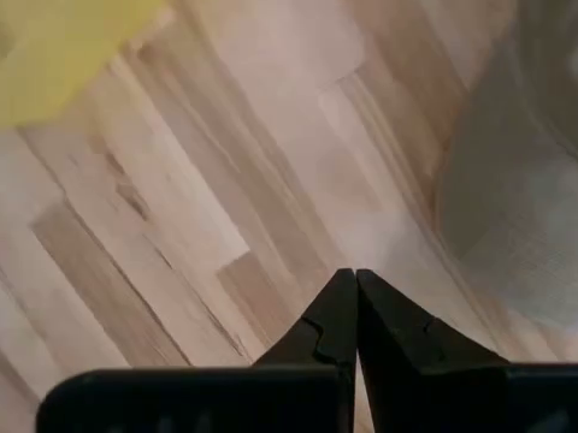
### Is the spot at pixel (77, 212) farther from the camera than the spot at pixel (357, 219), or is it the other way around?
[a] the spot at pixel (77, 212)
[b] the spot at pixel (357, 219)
[a] the spot at pixel (77, 212)

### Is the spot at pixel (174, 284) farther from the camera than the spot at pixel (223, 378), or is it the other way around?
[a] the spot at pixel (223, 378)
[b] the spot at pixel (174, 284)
[b] the spot at pixel (174, 284)

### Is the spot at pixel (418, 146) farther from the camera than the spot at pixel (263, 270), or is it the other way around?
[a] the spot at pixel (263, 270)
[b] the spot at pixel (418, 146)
[a] the spot at pixel (263, 270)

